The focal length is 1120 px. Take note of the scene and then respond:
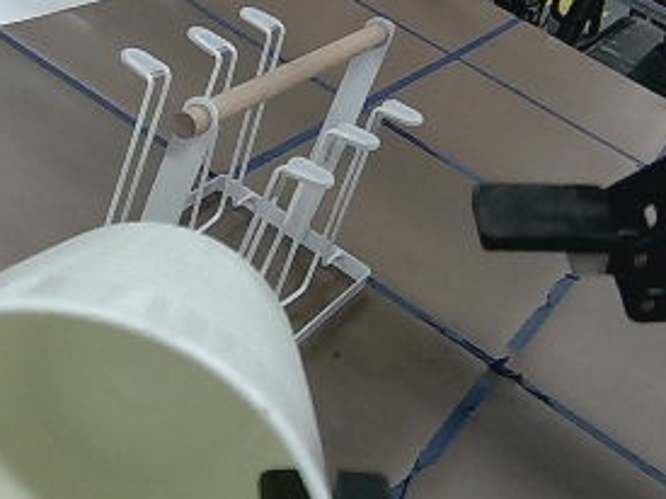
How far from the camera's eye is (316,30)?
44.56 inches

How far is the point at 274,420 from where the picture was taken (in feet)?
0.491

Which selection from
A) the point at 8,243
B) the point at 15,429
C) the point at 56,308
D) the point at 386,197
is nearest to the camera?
the point at 56,308

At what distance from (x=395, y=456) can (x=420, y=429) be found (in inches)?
1.27

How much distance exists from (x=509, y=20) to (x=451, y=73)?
253 millimetres

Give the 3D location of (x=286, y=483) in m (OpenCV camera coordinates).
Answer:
(-0.006, 0.031, 0.156)

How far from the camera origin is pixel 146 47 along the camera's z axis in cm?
95.7

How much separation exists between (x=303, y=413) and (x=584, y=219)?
0.269 m

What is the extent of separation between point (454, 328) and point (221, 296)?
623 mm

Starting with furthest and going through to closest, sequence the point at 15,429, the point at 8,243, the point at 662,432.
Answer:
the point at 662,432
the point at 8,243
the point at 15,429

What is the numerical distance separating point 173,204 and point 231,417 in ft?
1.115

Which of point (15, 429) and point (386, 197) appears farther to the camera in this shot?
point (386, 197)

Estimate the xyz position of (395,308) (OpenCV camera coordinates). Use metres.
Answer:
(0.043, 0.040, 0.786)

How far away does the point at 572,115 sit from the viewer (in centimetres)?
120.8

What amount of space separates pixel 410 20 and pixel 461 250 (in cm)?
45.6

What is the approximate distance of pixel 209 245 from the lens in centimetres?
21.7

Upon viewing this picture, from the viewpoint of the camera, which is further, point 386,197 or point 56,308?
point 386,197

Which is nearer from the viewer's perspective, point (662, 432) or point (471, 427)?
point (471, 427)

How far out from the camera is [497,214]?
1.421ft

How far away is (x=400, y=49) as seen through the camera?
117.2 cm

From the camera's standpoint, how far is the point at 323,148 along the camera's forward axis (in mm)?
621

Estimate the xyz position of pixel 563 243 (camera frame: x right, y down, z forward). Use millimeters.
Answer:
(83, -3, 417)

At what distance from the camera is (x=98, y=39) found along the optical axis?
3.073ft
